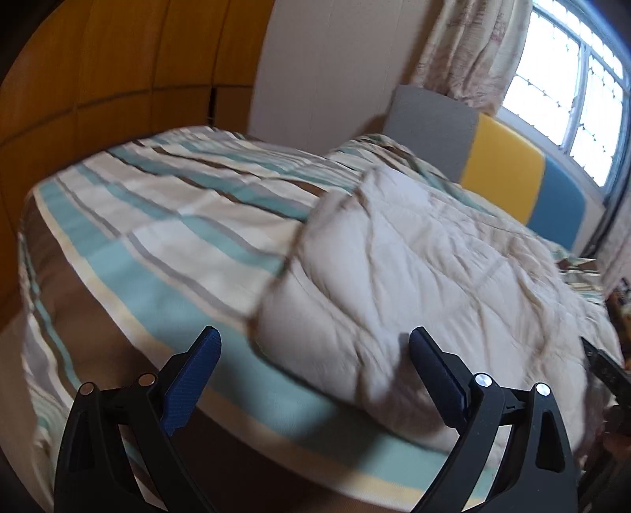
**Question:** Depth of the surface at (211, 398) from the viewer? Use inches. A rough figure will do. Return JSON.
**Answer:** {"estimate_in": 5}

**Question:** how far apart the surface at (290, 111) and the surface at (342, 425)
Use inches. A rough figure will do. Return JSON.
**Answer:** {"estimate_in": 63}

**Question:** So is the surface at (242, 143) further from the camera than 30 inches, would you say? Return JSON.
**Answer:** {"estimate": false}

